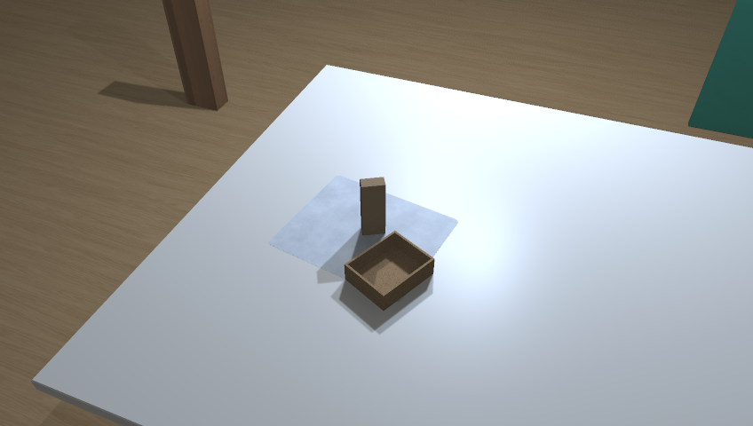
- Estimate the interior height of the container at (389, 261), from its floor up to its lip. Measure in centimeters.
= 3.8
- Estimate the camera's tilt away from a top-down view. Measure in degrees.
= 48
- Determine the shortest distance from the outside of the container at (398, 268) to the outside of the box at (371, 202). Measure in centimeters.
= 3.9
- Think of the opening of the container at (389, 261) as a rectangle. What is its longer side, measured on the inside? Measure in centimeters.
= 12.6
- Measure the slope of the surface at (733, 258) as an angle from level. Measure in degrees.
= 0
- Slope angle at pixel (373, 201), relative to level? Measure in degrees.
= 90
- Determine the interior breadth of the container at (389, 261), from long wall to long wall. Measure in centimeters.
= 9.9
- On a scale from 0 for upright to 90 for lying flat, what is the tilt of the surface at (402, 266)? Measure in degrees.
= 90
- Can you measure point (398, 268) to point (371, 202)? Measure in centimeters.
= 14.1
